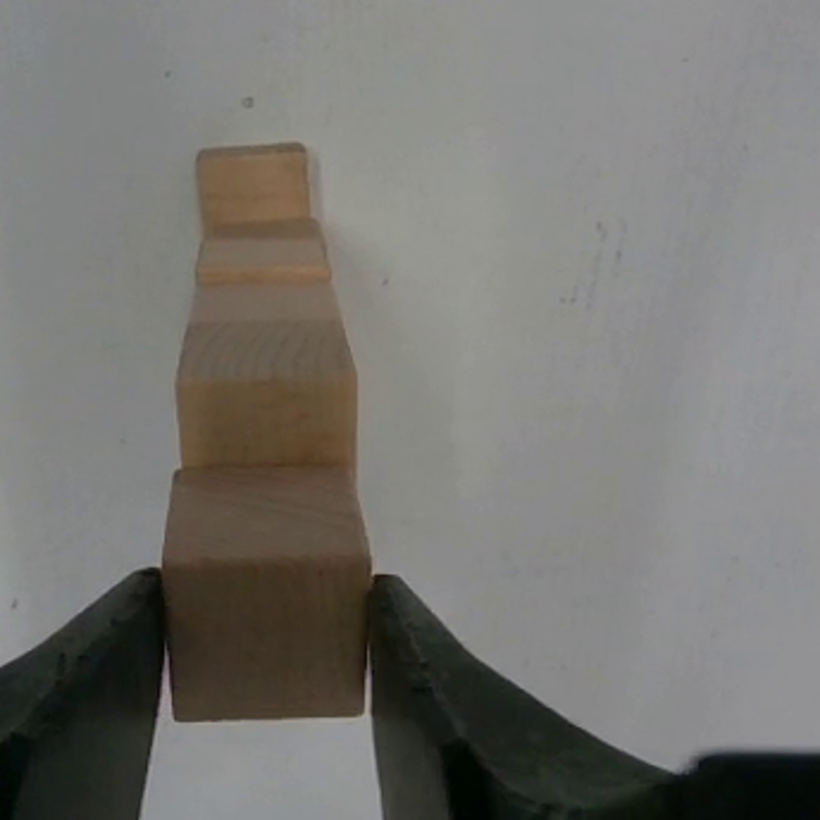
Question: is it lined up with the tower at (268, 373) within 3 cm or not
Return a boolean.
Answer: true

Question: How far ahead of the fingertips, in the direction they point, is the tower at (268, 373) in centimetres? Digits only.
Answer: 2.9

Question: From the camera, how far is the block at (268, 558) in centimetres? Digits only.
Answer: 13.4

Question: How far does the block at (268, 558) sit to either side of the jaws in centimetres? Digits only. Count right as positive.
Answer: 0.1

